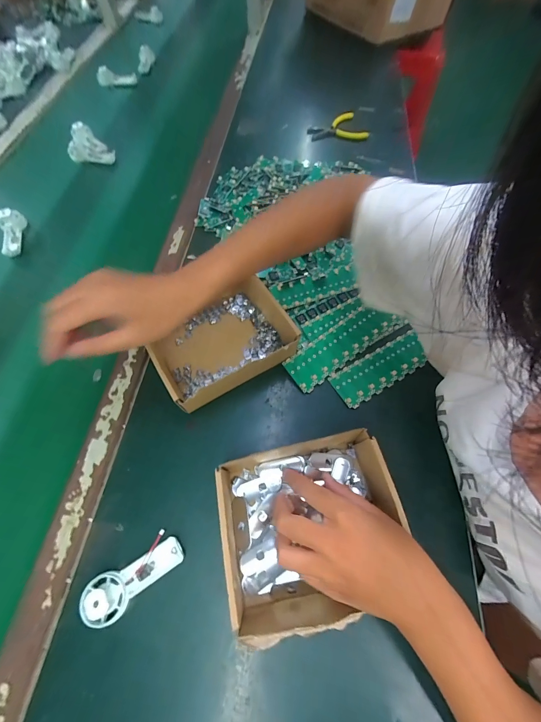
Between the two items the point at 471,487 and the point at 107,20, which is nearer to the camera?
the point at 471,487

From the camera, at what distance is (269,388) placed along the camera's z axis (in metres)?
0.384

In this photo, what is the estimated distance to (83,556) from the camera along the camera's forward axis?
0.298 m

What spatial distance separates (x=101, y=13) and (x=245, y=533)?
140.7 cm

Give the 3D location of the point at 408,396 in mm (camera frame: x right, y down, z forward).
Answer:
(190, 49, 405)

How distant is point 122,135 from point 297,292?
1.730ft

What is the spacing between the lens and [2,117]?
62.5 cm

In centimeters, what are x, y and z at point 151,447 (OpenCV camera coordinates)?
(-14.1, 10.2, 34.7)

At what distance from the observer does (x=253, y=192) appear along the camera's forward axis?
1.715 ft

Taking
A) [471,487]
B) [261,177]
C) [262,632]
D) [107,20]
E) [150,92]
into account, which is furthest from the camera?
[107,20]

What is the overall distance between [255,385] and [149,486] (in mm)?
168

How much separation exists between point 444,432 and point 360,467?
0.326ft

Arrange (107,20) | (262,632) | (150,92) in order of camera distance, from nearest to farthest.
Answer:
(262,632) → (150,92) → (107,20)

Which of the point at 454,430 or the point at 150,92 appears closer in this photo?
the point at 454,430

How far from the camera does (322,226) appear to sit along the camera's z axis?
338 millimetres

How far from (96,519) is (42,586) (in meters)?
0.068

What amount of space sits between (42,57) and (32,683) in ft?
3.831

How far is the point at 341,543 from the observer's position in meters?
0.235

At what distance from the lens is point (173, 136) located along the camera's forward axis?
57.2 cm

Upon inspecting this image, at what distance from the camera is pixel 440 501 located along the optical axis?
37.7 cm

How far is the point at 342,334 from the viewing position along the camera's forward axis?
1.333 ft

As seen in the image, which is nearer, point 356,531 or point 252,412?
point 356,531

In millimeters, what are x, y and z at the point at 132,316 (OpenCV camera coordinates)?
(-121, -39, 258)
